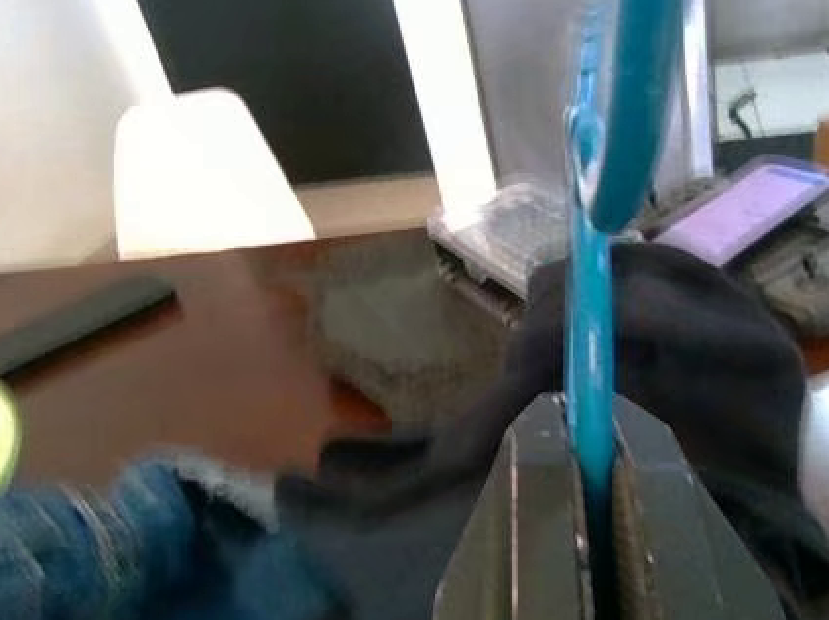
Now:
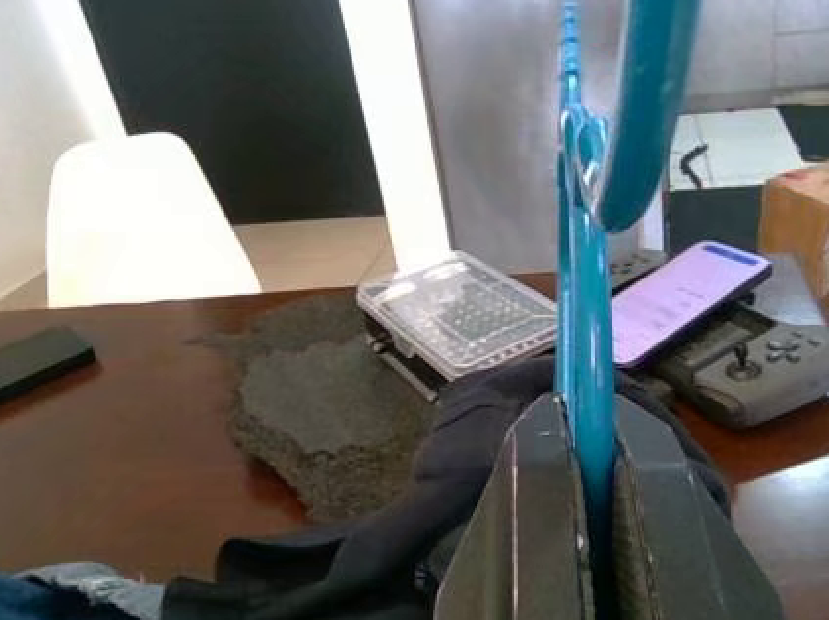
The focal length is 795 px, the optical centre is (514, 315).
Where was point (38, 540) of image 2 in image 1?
[144, 458]
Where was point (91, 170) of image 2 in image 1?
[151, 130]
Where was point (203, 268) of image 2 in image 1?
[264, 223]
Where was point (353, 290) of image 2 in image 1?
[417, 228]
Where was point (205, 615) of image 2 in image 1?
[314, 506]
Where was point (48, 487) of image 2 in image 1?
[147, 413]
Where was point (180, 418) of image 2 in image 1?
[263, 350]
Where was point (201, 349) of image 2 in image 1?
[279, 286]
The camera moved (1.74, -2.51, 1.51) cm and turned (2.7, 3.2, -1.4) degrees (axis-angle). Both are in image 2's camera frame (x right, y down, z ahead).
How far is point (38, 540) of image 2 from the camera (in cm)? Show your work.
Same point in image 1: (144, 458)
Lens distortion: small
Corrected for the turn = (144, 458) rotated by (-2.7, -3.2, 1.4) degrees = (81, 492)
Shift in y = 492 − 540 = -48 px
Pixels from centre = 492 − 315 = 177 px
Depth = (focal length × move down − pixels from centre × move ahead) / shift = (795 × (-2.51) − 177 × 1.51) / (-48) = (-1995.45 − 267.27) / (-48) = -2262.72 / (-48) = 47.1 cm
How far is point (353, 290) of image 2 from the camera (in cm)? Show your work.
Same point in image 1: (417, 228)
Lens distortion: small
Corrected for the turn = (417, 228) rotated by (-2.7, -3.2, 1.4) degrees = (374, 262)
Shift in y = 262 − 290 = -28 px
Pixels from centre = 262 − 315 = -53 px
Depth = (focal length × move down − pixels from centre × move ahead) / shift = (795 × (-2.51) − (-53) × 1.51) / (-28) = (-1995.45 − (-80.03)) / (-28) = -1915.42 / (-28) = 68.4 cm
